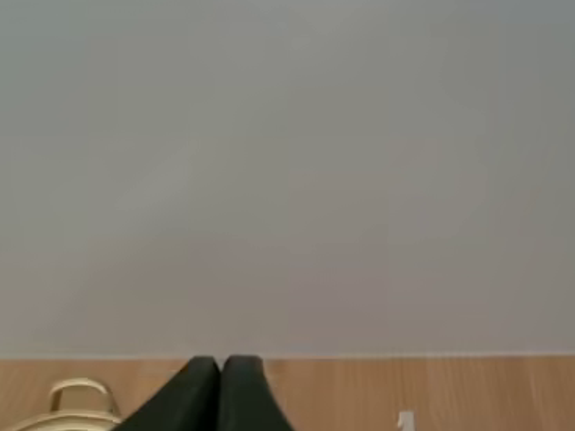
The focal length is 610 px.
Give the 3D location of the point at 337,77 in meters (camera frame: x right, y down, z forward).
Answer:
(0.031, -0.084, 0.369)

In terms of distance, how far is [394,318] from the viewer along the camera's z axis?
511mm

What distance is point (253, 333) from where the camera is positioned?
0.54 m

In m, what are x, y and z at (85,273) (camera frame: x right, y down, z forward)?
(-0.171, 0.049, 0.516)

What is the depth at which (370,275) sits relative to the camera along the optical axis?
0.48 m

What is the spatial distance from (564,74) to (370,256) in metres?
0.19

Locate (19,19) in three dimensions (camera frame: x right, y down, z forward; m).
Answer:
(-0.162, -0.119, 0.367)

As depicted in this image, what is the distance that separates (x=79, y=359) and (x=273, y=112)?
0.35 metres

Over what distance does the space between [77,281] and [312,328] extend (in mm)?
207

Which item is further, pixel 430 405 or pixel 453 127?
pixel 430 405

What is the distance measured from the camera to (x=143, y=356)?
584mm

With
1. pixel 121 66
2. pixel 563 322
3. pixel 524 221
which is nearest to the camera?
pixel 121 66

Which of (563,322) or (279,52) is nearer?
(279,52)

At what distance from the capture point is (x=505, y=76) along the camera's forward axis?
35.7 centimetres

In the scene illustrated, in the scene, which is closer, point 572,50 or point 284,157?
point 572,50

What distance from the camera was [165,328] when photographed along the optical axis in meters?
0.55

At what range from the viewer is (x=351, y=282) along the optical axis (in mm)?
488

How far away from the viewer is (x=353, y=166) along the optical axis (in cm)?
41.3

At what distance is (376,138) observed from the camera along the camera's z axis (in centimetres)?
39.6

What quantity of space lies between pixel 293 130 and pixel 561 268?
0.23 m

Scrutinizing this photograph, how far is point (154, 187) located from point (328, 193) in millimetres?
127

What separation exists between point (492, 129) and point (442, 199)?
6.4 centimetres

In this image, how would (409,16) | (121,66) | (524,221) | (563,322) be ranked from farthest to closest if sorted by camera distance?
1. (563,322)
2. (524,221)
3. (121,66)
4. (409,16)
